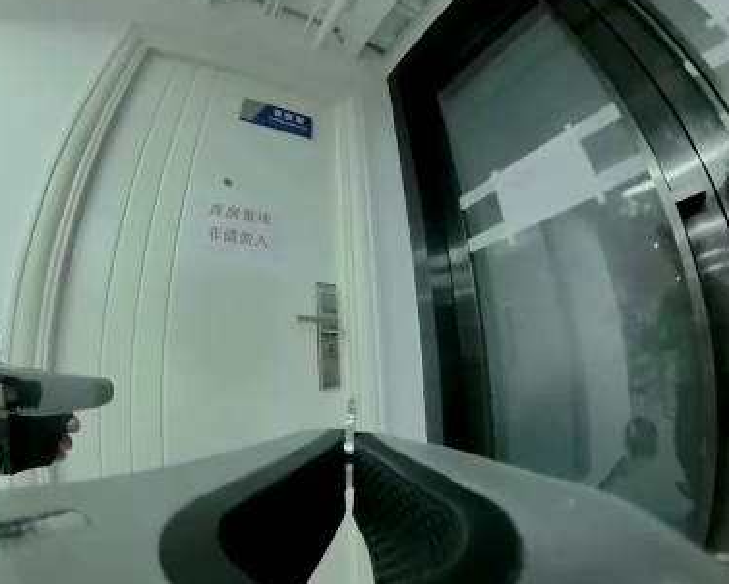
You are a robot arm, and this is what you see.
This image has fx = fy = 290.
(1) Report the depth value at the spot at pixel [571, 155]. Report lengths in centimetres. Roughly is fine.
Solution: Roughly 69 centimetres from the viewpoint.
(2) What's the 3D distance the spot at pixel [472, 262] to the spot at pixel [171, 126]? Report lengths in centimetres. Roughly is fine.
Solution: Best guess: 112 centimetres.
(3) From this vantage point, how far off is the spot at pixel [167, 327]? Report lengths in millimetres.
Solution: About 654 millimetres from the camera.
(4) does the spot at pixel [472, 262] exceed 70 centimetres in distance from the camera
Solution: Yes.
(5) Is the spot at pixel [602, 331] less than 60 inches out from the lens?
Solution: Yes.
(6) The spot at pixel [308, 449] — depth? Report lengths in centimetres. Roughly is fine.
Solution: 9 centimetres.
